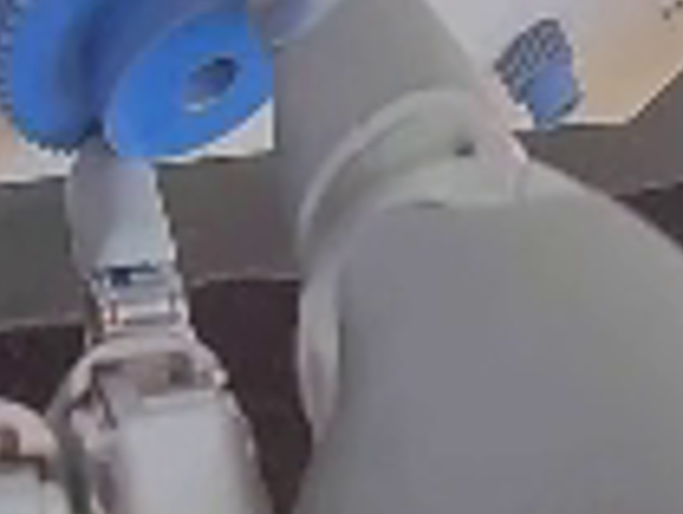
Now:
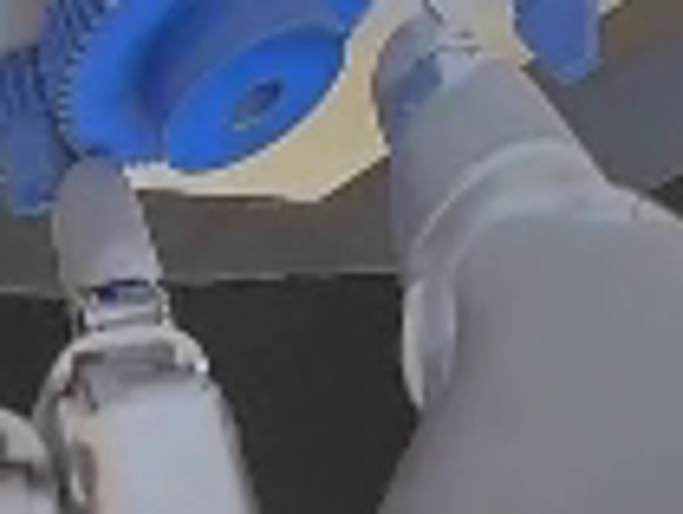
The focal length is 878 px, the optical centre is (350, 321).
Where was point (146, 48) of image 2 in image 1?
moved
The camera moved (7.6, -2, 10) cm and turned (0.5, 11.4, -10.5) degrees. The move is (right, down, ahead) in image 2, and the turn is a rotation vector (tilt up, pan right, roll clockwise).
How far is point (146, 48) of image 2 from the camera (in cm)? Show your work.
In image 1: it moved, so can't triangulate
Depth by eye ≈ 13.2 cm
